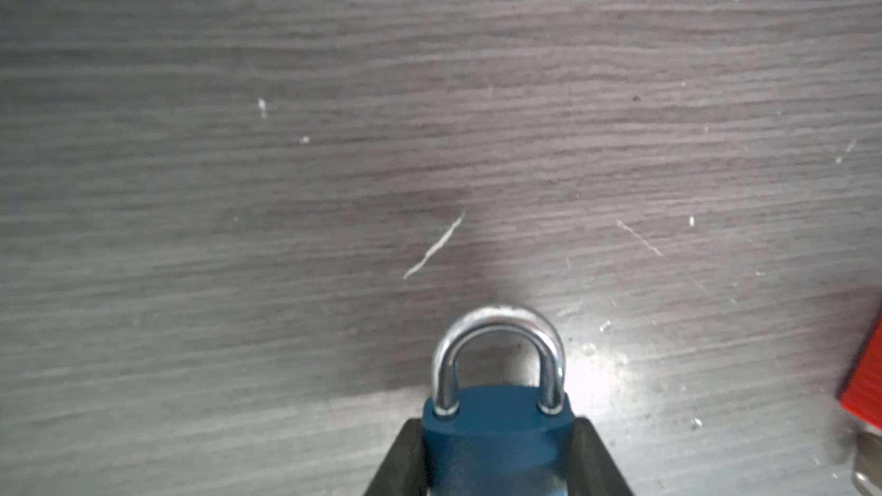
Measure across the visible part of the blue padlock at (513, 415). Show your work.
True size ≈ 3.7 cm
Opposite edges: (422, 425), (571, 410)
Size in pixels = √((571 − 422)² + (425 − 410)²) = 150 px
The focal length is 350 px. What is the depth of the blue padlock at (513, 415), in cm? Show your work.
Distance = focal length × true size / size in pixels = 350 × 3.7 / 150 = 8.6 cm
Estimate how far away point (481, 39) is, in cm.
9.8
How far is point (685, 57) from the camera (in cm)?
10.6
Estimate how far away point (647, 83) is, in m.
0.106
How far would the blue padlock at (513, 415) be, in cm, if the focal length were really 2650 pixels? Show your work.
Distance = focal length × true size / size in pixels = 2650 × 3.7 / 150 = 65.4 cm
